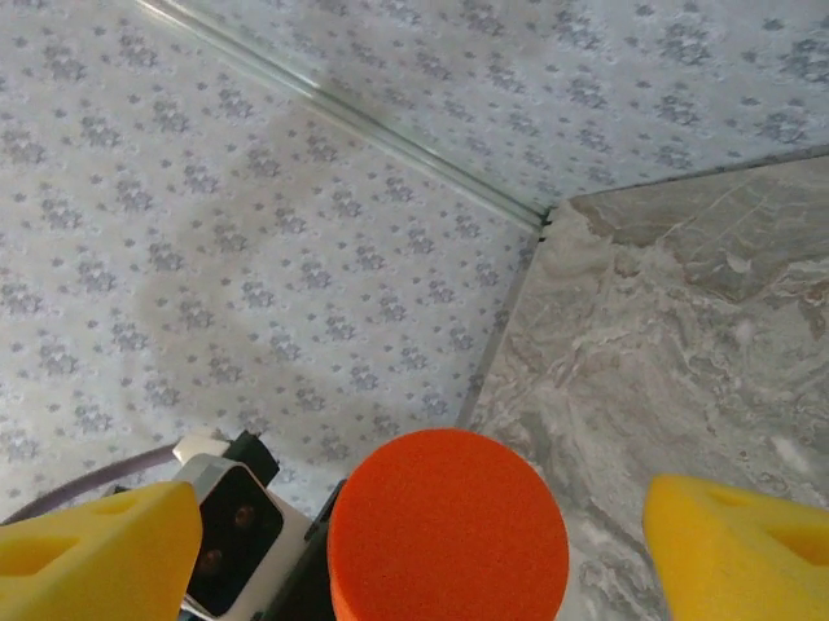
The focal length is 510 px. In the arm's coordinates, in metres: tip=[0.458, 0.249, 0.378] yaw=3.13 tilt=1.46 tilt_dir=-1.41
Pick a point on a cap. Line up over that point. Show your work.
Cap: at (447, 524)
Spot straight below the gripper: (520, 536)
Offset right in the image ≈ -0.009 m
Offset up in the image ≈ 0.004 m
Image right, in the arm's axes = (cos(yaw), sin(yaw)) = (cos(3.13), sin(3.13)) = (-1.000, 0.012)
Image up, in the arm's axes = (-sin(yaw), cos(yaw)) = (-0.012, -1.000)
Move = offset right × image right + offset up × image up = -0.009 × (-1.000, 0.012) + 0.004 × (-0.012, -1.000) = (0.009, -0.004) m
New position = tip + move = (0.458, 0.249) + (0.009, -0.004) = (0.467, 0.245) m
Length of the move = √(0.009² + (-0.004)²) = 0.010 m
Lined up already (within 0.02 m)? 0.010 < 0.02, so yes
